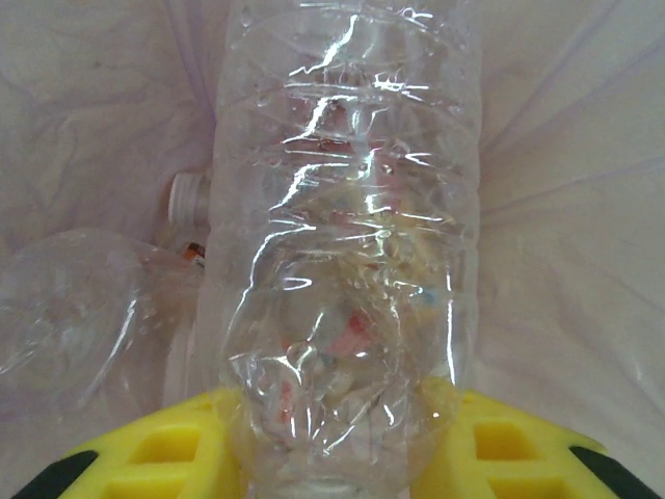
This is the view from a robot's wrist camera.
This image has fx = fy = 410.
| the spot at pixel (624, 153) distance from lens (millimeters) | 165 |
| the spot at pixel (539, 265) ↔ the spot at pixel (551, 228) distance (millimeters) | 21 |
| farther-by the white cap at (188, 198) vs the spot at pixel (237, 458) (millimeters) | 223 |
